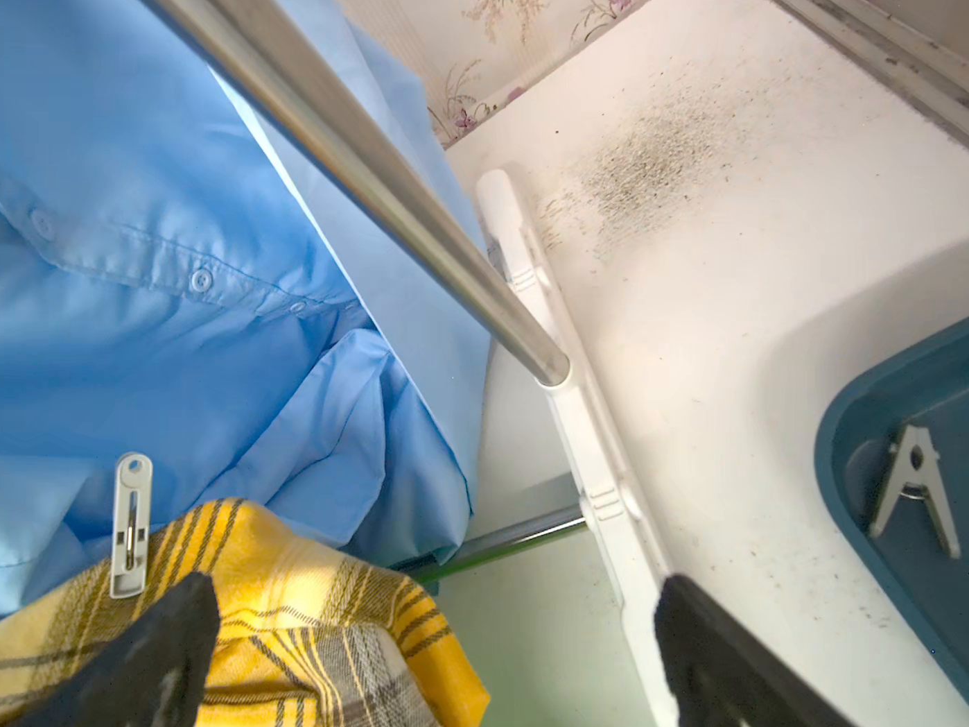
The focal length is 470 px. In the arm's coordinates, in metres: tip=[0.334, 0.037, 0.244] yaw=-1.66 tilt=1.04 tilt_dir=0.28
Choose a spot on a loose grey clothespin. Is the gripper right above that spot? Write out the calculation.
Loose grey clothespin: at (911, 491)
Spot straight below the gripper: (625, 596)
Gap right in the image: about 0.133 m
Gap up in the image: about 0.043 m
Image right, in the arm's axes = (cos(yaw), sin(yaw)) = (cos(-1.66), sin(-1.66)) = (-0.089, -0.996)
Image up, in the arm's axes = (-sin(yaw), cos(yaw)) = (0.996, -0.089)
Move = gap right * image right + gap up * image up = 0.133 * (-0.089, -0.996) + 0.043 * (0.996, -0.089) = (0.031, -0.136) m
Goal = tip + move = (0.334, 0.037) + (0.031, -0.136) = (0.365, -0.099) m
Distance to move = sqrt(0.031^2 + (-0.136)^2) = 0.139 m
Lined up (within 0.02 m)? 0.139 >= 0.02, so no
